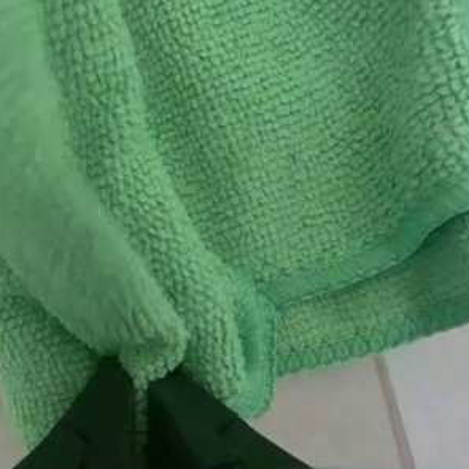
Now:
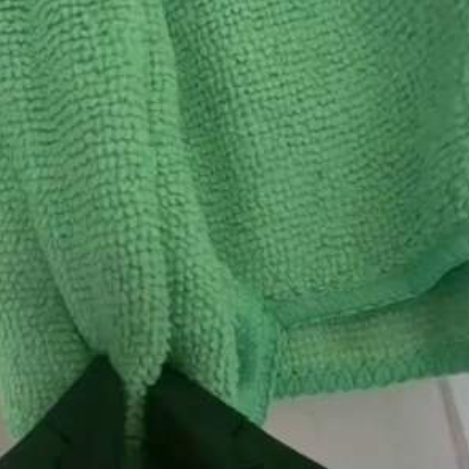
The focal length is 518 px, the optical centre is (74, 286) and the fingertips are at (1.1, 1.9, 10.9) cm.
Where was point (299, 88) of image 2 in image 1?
[262, 77]
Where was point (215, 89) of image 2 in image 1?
[182, 86]
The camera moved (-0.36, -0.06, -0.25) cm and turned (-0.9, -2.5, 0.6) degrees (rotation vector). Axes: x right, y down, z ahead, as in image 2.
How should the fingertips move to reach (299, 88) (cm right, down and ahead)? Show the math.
In image 1: (262, 77)
Lens distortion: too large to triangulate
Depth by eye ≈ 10.1 cm
Right of the camera = (x − centre x) × depth / focal length = (299 − 74) × 10.1 / 518 = 4.4 cm
Down from the camera = (y − centre y) × depth / focal length = (88 − 286) × 10.1 / 518 = -3.9 cm
From the fingertips = (right, down, depth) − fingertips = (4.4, -3.9, 10.1) − (1.1, 1.9, 10.9) = (3.3, -5.8, -0.8) cm
Between the fingers? no
